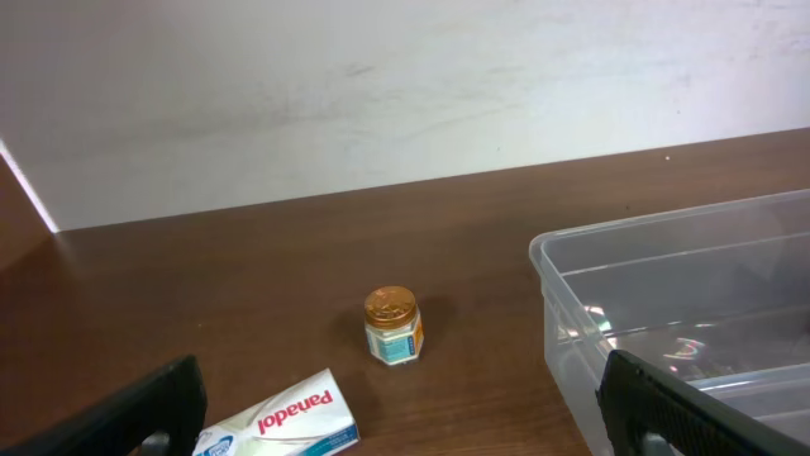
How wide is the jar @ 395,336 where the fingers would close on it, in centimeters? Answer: 4.1 cm
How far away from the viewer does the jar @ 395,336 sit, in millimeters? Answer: 308 mm
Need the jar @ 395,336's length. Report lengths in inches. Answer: 2.3 in
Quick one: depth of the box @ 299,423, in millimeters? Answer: 259 mm
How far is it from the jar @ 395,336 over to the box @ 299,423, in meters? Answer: 0.088 m
